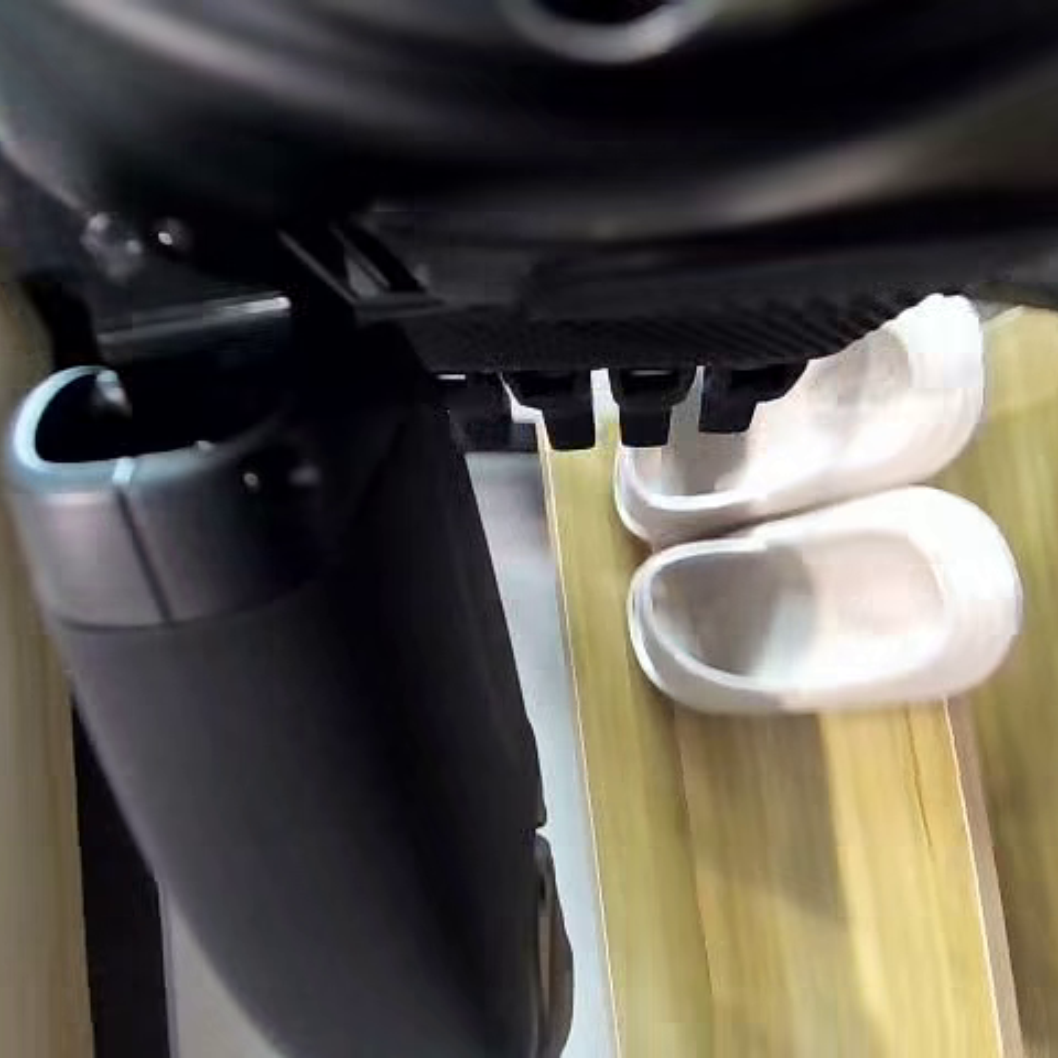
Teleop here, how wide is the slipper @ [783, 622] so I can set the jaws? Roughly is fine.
About 8 cm across.
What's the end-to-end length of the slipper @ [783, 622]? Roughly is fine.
16 cm.
